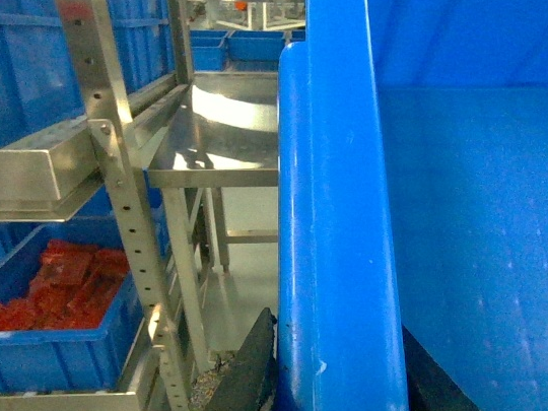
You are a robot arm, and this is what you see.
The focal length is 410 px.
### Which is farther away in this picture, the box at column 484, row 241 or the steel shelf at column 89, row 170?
The steel shelf.

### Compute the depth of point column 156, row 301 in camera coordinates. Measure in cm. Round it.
About 86 cm.

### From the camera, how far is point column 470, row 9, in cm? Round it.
About 22 cm.

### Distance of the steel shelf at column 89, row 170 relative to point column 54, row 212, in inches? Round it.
About 4 in.

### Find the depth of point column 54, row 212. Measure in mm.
About 587 mm.

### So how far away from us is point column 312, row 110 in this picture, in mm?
About 88 mm.

